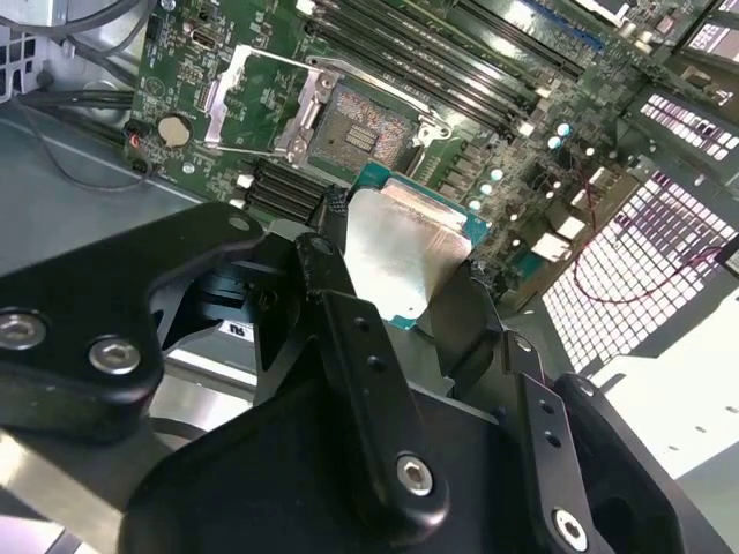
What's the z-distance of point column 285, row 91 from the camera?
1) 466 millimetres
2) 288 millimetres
2

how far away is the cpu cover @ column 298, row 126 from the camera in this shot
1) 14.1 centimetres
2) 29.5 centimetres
2

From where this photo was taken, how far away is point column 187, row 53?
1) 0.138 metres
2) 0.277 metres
2

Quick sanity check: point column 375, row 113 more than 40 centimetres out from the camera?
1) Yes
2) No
2

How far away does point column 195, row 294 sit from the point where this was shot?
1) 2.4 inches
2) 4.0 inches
2

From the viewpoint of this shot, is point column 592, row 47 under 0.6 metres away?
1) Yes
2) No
1

